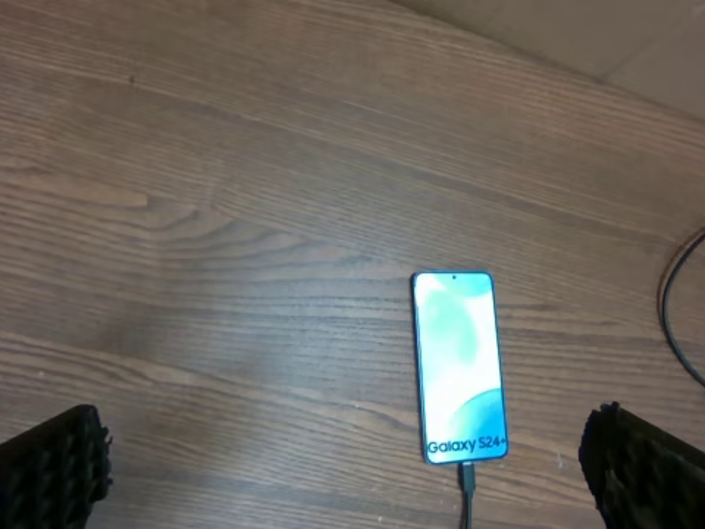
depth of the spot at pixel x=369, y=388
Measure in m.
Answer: 0.389 m.
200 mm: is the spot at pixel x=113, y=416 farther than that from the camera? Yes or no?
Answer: Yes.
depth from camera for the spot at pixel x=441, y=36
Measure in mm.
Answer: 475 mm.
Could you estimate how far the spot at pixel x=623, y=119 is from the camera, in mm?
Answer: 520 mm.
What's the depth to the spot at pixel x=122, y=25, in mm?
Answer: 388 mm.
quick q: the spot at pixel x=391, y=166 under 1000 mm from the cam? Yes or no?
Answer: Yes.
